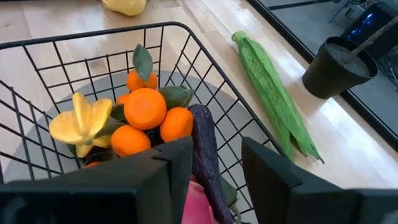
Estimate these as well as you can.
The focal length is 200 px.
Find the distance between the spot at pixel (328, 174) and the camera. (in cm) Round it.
It's roughly 37 cm from the lens.
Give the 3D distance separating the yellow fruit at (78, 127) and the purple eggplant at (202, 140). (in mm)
It's about 133 mm.
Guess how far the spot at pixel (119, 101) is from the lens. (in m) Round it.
0.28 m from the camera.
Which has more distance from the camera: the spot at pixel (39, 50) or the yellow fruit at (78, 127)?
It's the spot at pixel (39, 50).
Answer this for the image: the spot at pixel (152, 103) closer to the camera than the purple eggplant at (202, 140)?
yep
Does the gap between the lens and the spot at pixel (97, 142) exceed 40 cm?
nope
